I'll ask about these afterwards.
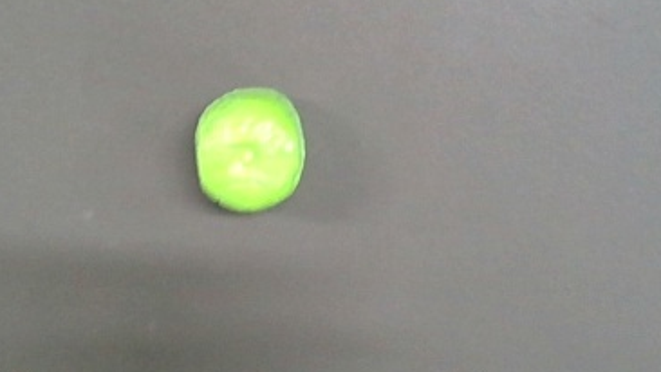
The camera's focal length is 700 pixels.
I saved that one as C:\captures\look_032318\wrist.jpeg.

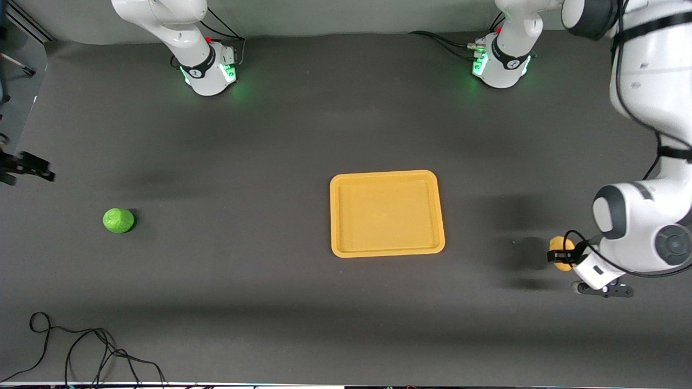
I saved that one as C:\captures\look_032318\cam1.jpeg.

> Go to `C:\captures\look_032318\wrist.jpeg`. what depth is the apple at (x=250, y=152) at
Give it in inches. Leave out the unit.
15.2
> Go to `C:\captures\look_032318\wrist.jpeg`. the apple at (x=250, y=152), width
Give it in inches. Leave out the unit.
2.4
